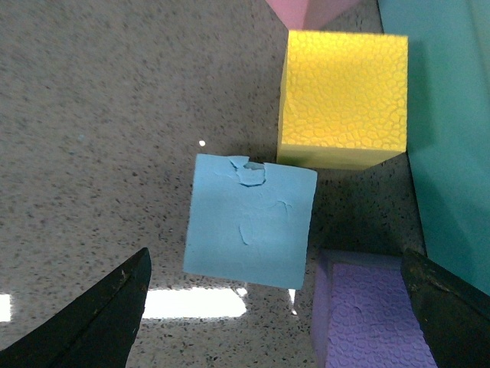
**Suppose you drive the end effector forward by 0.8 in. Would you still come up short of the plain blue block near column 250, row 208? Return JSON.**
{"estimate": true}

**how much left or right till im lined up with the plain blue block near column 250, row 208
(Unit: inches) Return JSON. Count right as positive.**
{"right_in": -0.2}

